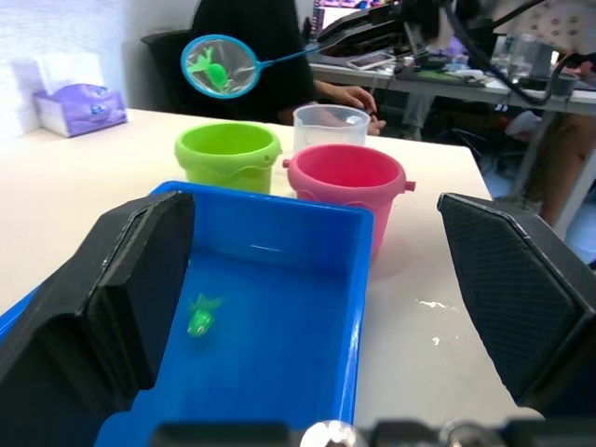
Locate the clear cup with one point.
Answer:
(331, 126)

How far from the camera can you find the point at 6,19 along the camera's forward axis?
614 millimetres

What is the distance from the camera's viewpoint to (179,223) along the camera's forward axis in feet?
0.275

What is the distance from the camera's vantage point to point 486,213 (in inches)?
3.01

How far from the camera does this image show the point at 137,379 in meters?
0.067

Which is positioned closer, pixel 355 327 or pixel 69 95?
pixel 355 327

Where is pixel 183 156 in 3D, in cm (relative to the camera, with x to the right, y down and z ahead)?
(-11.4, -6.4, 36.7)

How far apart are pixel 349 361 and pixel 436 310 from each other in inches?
6.01

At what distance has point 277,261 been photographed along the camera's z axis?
331 millimetres

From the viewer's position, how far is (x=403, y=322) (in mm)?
298

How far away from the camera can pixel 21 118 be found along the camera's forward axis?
633 mm

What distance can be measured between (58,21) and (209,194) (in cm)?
64.7

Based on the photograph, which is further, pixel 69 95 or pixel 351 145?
pixel 69 95

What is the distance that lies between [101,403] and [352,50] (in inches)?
14.66

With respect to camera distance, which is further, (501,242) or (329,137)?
(329,137)

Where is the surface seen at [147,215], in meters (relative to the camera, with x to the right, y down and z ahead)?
(-0.029, -0.001, 0.071)

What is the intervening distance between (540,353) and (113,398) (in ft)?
0.250

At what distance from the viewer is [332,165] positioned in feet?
1.303
